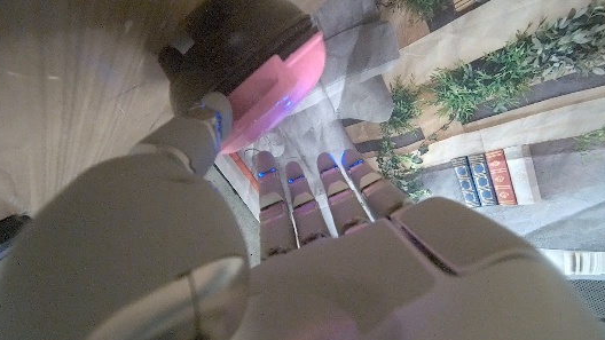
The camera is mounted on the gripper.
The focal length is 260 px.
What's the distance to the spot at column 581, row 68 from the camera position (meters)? 0.396 meters.
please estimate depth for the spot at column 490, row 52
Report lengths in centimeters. Its depth is about 43.5 centimeters.
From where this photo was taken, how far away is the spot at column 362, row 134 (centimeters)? Close to 65.8 centimeters.
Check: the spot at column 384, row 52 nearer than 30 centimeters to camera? No.
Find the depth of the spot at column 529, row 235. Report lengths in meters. 0.586 meters or so.
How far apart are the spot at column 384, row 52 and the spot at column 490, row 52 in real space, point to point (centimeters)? ~17.9 centimeters
